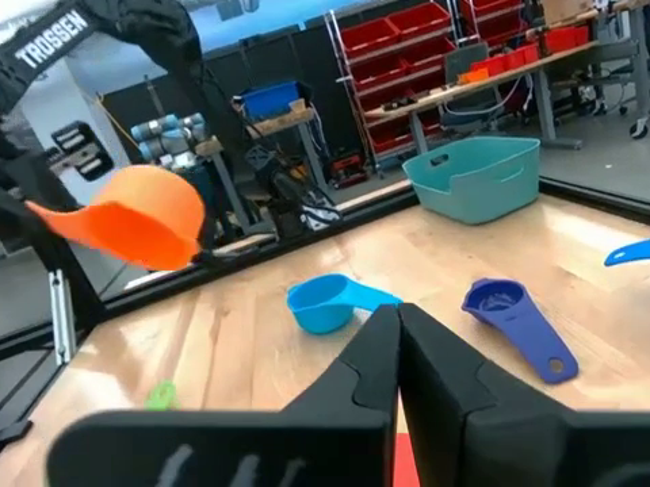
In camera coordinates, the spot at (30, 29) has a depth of 50.0 cm.
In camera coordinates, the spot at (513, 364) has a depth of 32.0 cm.
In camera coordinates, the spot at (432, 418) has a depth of 7.2 cm.
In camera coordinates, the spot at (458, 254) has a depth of 51.6 cm.
